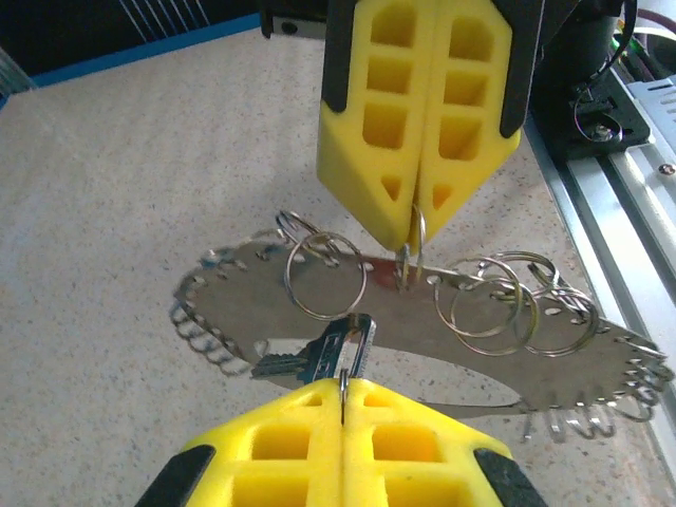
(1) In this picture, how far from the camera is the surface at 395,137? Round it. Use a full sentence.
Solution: Measured from the camera, the surface at 395,137 is 10 centimeters away.
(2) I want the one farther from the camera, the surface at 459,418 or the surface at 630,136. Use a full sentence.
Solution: As for the surface at 459,418 and the surface at 630,136, the farther away is the surface at 630,136.
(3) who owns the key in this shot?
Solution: Can't tell from the photo
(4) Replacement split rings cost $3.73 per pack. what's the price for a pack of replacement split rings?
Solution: A pack of replacement split rings costs $3.73.
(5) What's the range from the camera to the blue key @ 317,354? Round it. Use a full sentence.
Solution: Along the camera's viewing axis, the blue key @ 317,354 is 11 centimeters out.
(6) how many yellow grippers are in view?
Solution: Two
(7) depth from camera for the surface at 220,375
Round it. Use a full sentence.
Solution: The surface at 220,375 is at a depth of 29 centimeters.
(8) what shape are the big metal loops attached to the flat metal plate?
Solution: Round, like rings
